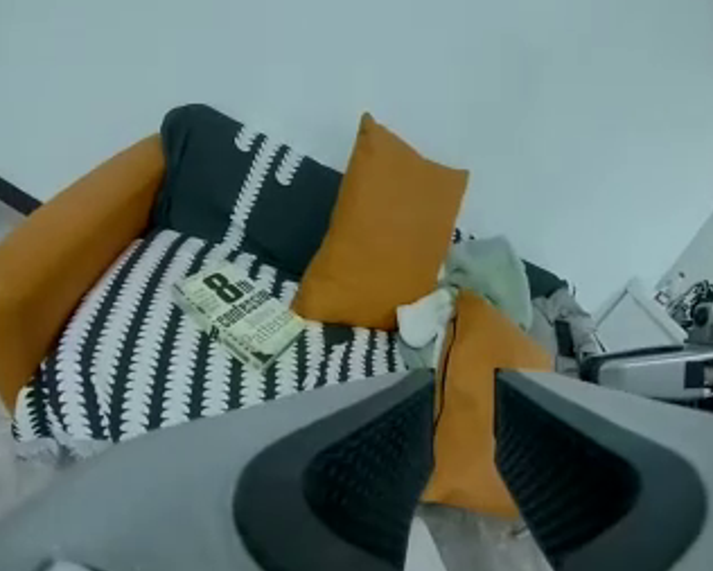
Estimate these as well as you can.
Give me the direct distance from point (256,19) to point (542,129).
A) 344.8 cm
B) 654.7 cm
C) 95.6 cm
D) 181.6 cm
C
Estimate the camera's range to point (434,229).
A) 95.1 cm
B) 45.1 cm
A
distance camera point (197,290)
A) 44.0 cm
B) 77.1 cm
B
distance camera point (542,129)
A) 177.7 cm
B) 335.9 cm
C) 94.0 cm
C
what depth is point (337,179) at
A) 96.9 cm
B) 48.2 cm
A
